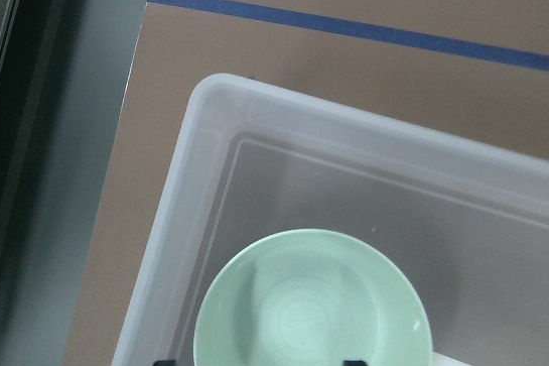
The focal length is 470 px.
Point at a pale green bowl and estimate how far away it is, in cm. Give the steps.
Location: (308, 298)
Edge pixels: (203, 299), (419, 299)
Size in the image = 419 − 203 = 216 px
True size ≈ 11.9 cm
Distance = focal length × true size / size in the image = 470 × 11.9 / 216 = 25.9 cm
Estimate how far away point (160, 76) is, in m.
0.30
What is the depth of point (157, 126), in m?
0.30
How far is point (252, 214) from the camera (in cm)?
28.9
